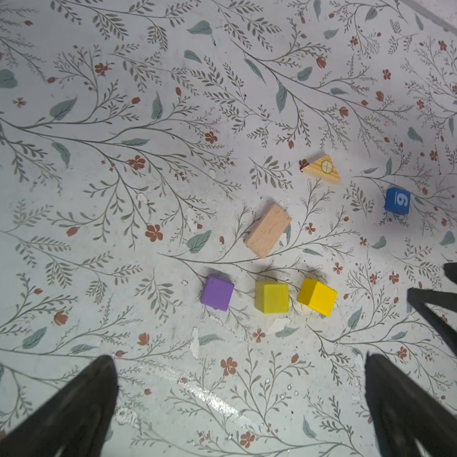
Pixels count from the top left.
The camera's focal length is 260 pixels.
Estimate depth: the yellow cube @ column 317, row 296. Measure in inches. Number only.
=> 12.1
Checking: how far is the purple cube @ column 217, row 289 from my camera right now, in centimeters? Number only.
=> 29.1
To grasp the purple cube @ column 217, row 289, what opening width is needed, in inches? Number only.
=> 1.2
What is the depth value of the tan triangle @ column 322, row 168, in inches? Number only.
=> 13.7
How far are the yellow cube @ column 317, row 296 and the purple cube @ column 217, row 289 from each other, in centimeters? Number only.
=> 11.6
